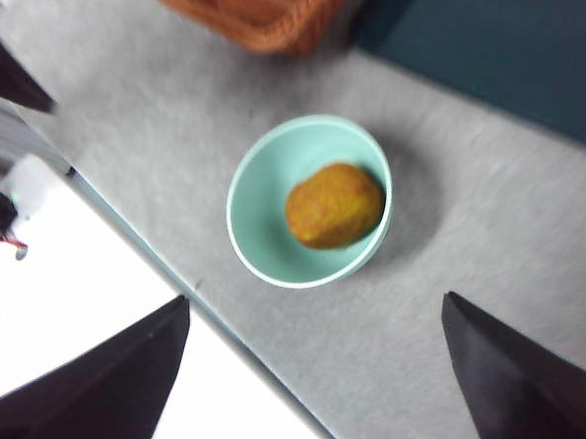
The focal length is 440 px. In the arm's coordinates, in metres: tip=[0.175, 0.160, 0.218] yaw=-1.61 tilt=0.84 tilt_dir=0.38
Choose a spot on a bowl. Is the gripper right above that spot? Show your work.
Bowl: at (309, 143)
Spot straight below the gripper: (440, 350)
Offset right in the image ≈ -0.073 m
Offset up in the image ≈ 0.144 m
Image right, in the arm's axes = (cos(yaw), sin(yaw)) = (cos(-1.61), sin(-1.61)) = (-0.039, -0.999)
Image up, in the arm's axes = (-sin(yaw), cos(yaw)) = (0.999, -0.039)
Move = offset right × image right + offset up × image up = -0.073 × (-0.039, -0.999) + 0.144 × (0.999, -0.039) = (0.147, 0.067) m
New position = tip + move = (0.175, 0.160) + (0.147, 0.067) = (0.322, 0.227) m
Distance to move = √(0.147² + 0.067²) = 0.162 m
Lined up (within 0.02 m)? 0.162 ≥ 0.02, so no
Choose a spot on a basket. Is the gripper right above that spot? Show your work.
Basket: at (274, 10)
Spot straight below the gripper: (440, 350)
Offset right in the image ≈ -0.120 m
Offset up in the image ≈ 0.306 m
Image right, in the arm's axes = (cos(yaw), sin(yaw)) = (cos(-1.61), sin(-1.61)) = (-0.039, -0.999)
Image up, in the arm's axes = (-sin(yaw), cos(yaw)) = (0.999, -0.039)
Move = offset right × image right + offset up × image up = -0.120 × (-0.039, -0.999) + 0.306 × (0.999, -0.039) = (0.310, 0.108) m
New position = tip + move = (0.175, 0.160) + (0.310, 0.108) = (0.485, 0.268) m
Distance to move = √(0.310² + 0.108²) = 0.328 m
Lined up (within 0.02 m)? 0.328 ≥ 0.02, so no
